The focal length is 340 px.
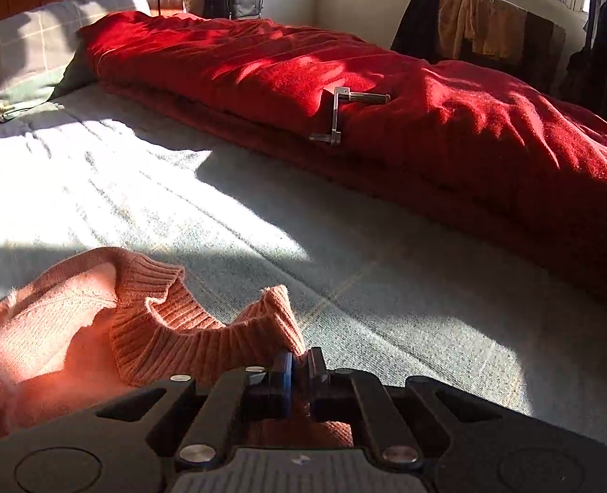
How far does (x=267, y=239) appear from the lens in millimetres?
320

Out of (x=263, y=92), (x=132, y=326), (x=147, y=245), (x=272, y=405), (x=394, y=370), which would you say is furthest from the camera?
(x=263, y=92)

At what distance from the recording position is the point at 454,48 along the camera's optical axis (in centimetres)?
111.9

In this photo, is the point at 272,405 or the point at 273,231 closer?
the point at 272,405

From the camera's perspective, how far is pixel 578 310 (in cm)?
26.5

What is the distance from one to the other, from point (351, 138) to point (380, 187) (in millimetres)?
72

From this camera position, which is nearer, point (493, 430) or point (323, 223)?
point (493, 430)

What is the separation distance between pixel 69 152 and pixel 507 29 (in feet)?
4.64

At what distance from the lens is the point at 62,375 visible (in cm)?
16.9

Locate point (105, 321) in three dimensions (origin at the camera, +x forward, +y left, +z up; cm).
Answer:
(22.4, 14.9, -5.4)

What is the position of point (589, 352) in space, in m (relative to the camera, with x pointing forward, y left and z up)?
(0.228, -0.270, -0.092)

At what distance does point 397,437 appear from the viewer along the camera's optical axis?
0.191 ft

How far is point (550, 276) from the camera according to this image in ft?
0.99

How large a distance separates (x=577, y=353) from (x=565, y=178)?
168 mm

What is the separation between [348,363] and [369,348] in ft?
0.06

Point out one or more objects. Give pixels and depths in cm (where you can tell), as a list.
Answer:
- ribbed collar [201,341]
- pillow [49,45]: 73.9 cm
- small metal bracket [341,94]: 44.4 cm

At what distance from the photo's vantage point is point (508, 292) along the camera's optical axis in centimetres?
28.0

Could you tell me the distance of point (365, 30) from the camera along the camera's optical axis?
1.85 meters
